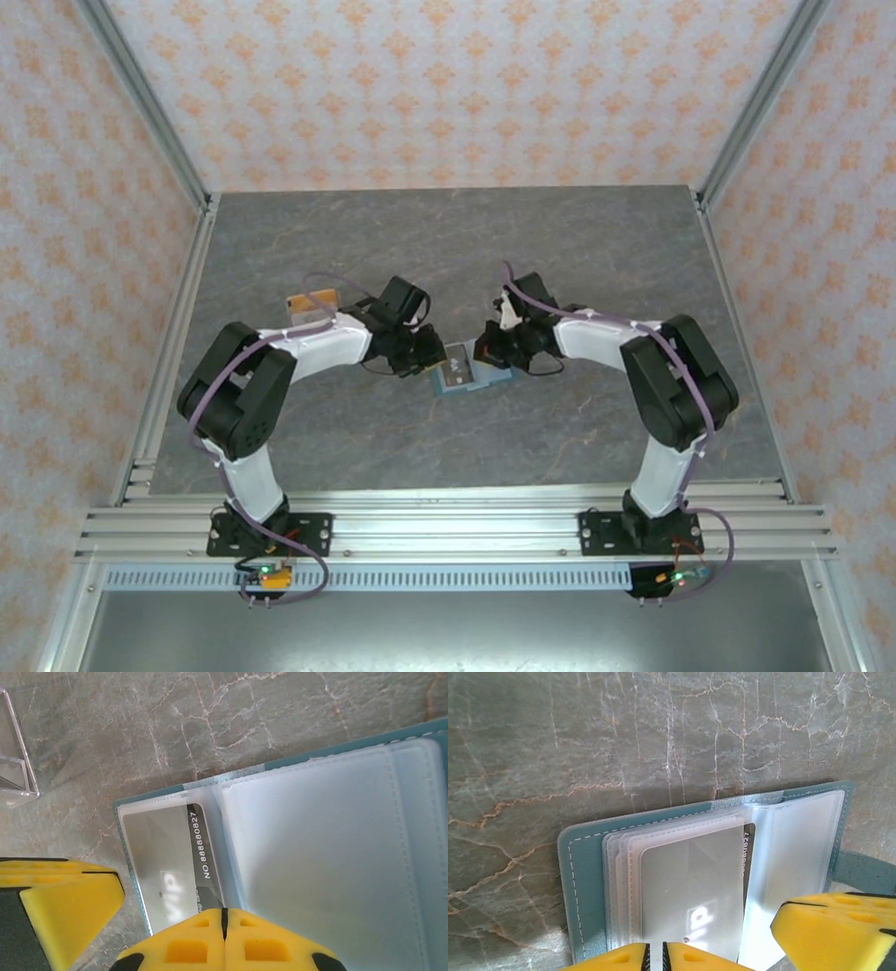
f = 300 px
the glossy silver card seen at (690, 890) side relative to gripper (left/right)	right
the glossy silver card seen at (690, 890) vert. offset from the gripper axis, wrist cam	0.3in up
